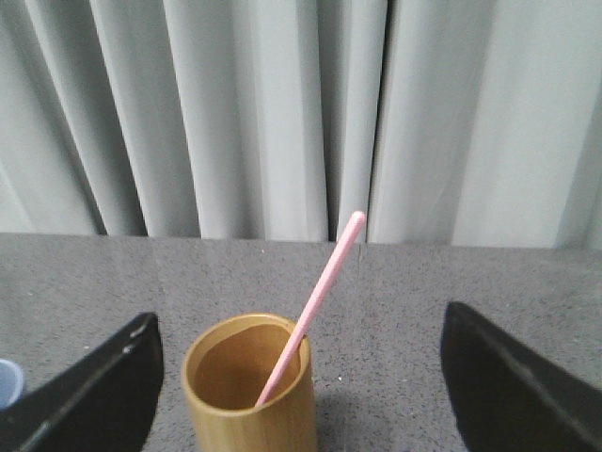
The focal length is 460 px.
* **relative depth the point at (578,60) wrt the point at (454,343):** 387 millimeters
* **camera-to-point at (182,254) distance:** 636 millimeters
* **the point at (405,424) camera range:** 391 millimeters
* **the point at (451,348) compared to the point at (219,244), nearer:** the point at (451,348)
* **range the point at (182,254) to the point at (388,101):** 336 millimeters
* **sensor-to-point at (388,101) distance:** 539 millimeters
* **the point at (451,348) ↔ the point at (578,60) distance:** 503 millimeters
